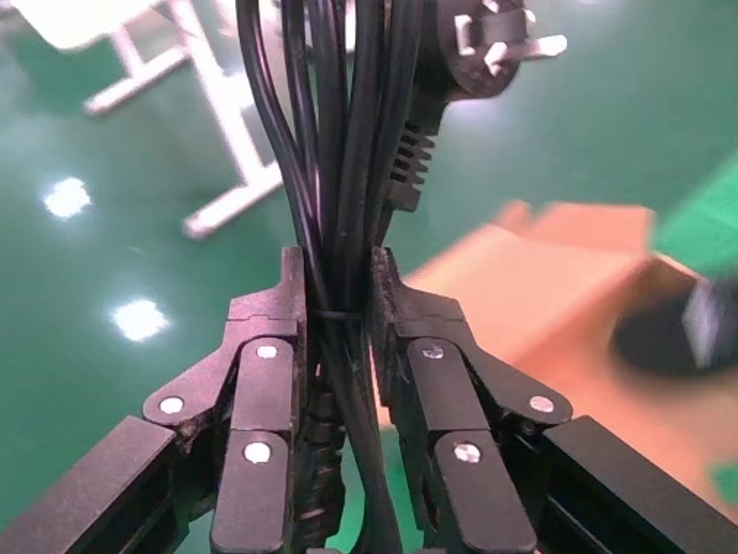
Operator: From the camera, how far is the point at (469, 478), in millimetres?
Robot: 92
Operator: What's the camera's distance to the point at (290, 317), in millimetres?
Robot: 131
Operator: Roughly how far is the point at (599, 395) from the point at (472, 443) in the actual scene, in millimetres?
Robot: 433
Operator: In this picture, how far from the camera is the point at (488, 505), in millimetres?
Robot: 88
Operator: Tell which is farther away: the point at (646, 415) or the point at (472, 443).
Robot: point at (646, 415)
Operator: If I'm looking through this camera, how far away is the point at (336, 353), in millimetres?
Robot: 156
